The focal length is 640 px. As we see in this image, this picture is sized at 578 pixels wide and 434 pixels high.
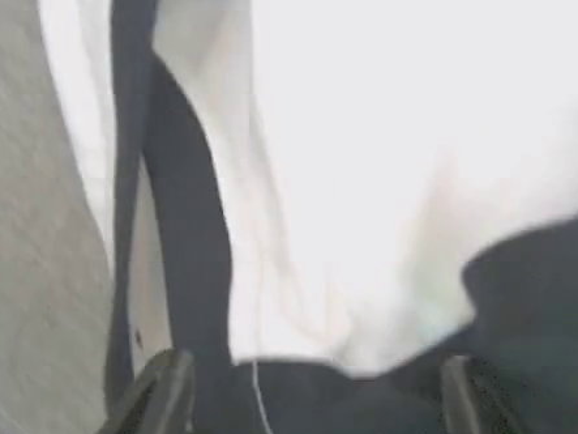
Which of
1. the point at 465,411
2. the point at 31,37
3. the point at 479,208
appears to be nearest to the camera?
the point at 465,411

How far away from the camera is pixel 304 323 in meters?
0.130

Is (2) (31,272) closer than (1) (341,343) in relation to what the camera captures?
No

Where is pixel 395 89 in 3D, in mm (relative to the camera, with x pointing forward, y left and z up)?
(131, -21, 24)

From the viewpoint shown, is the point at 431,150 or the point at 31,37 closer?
the point at 431,150

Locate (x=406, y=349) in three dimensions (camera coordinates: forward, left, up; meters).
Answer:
(0.126, -0.023, -0.026)

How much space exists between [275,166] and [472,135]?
39 mm

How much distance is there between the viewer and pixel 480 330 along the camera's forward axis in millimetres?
124

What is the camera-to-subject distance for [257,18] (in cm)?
13.5

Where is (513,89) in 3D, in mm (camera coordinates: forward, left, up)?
(127, -43, 24)

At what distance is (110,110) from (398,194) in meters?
0.067

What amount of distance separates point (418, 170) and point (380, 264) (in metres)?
0.020

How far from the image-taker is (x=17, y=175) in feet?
0.538

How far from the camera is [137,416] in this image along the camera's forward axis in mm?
90

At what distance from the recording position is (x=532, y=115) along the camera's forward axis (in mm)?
126

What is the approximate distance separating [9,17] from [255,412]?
0.362 ft

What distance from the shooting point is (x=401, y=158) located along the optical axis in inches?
5.11

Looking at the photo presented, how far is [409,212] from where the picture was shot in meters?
0.129

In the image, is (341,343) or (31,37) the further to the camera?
(31,37)

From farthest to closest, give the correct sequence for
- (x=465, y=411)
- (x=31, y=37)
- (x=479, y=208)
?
(x=31, y=37) > (x=479, y=208) > (x=465, y=411)

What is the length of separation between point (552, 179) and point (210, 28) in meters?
0.076

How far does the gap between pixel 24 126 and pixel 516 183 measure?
0.115 metres

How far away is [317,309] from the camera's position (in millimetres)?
129
